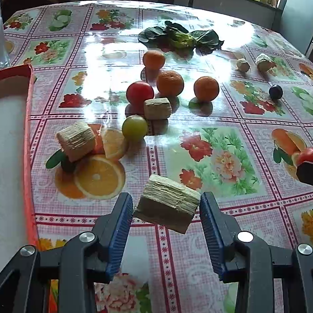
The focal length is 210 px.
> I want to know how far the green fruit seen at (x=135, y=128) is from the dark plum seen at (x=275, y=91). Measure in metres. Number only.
0.261
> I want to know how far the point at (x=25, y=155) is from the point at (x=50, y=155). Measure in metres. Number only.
0.040
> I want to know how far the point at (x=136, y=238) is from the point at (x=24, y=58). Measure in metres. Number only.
0.376
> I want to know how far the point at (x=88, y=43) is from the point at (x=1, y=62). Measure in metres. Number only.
0.171
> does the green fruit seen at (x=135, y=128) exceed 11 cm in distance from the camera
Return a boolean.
true
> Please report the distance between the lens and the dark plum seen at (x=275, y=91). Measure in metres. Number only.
0.300
